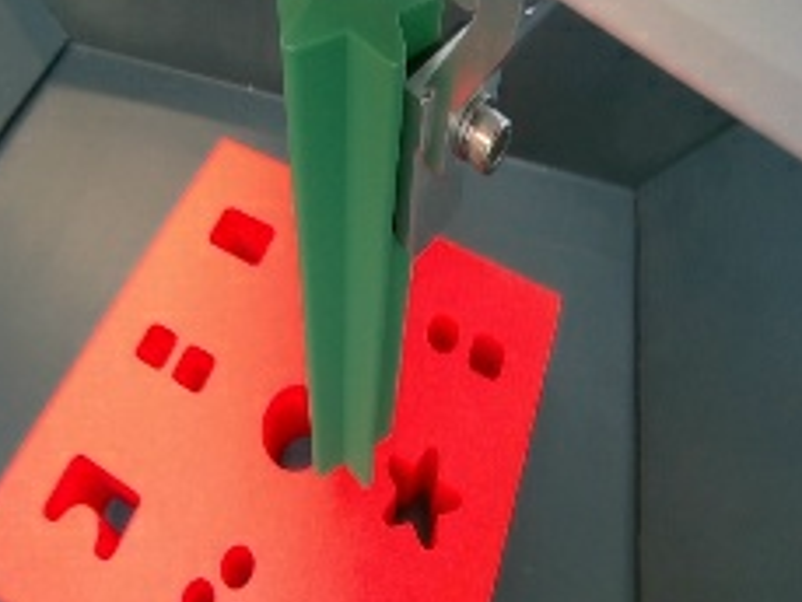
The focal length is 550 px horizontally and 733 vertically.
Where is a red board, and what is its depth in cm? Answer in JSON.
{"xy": [159, 523], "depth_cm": 25.6}
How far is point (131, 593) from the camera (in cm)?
24.3
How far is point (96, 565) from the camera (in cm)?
24.8
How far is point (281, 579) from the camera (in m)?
0.246
